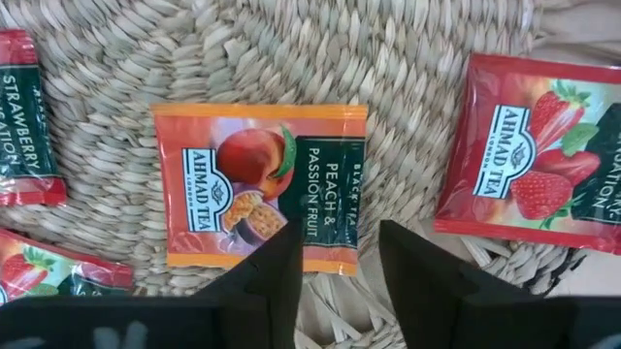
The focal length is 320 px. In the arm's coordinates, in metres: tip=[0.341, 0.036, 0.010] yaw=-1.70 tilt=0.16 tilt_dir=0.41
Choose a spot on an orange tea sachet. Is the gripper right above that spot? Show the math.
Orange tea sachet: at (259, 184)
Going straight down, the gripper lands at: (341, 216)
Error right in the image: about -0.031 m
Error up in the image: about 0.012 m
Image right, in the arm's axes = (cos(yaw), sin(yaw)) = (cos(-1.70), sin(-1.70)) = (-0.129, -0.992)
Image up, in the arm's axes = (-sin(yaw), cos(yaw)) = (0.992, -0.129)
Move = error right * image right + error up * image up = -0.031 * (-0.129, -0.992) + 0.012 * (0.992, -0.129) = (0.016, 0.029) m
Target = tip + move = (0.341, 0.036) + (0.016, 0.029) = (0.357, 0.065) m
Distance to move = sqrt(0.016^2 + 0.029^2) = 0.033 m
Lined up (within 0.02 m)? 0.033 >= 0.02, so no
